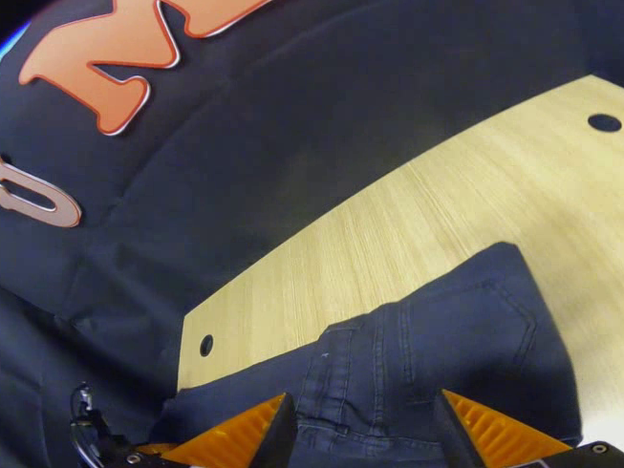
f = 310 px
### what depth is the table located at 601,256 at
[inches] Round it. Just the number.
8

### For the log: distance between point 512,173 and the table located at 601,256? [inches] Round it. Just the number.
7

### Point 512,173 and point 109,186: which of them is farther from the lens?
point 109,186

